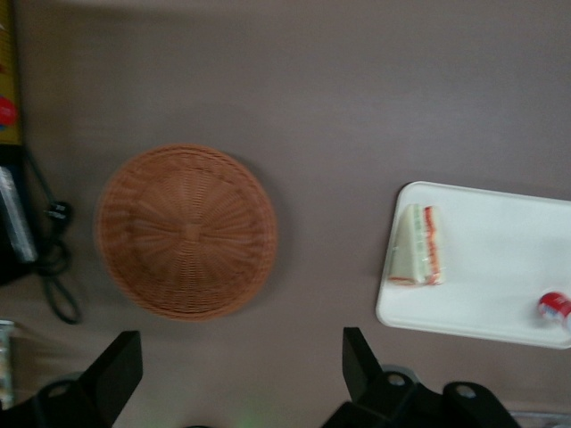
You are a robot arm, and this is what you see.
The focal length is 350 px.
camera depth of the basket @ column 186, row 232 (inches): 24
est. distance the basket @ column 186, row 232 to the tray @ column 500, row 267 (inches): 22
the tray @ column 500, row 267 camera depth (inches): 24
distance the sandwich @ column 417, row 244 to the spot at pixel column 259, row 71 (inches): 15
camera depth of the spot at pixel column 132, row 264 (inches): 24
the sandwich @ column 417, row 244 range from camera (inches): 23
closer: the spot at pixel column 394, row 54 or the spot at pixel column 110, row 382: spot at pixel column 110, row 382
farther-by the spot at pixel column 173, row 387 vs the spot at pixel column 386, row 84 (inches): 4
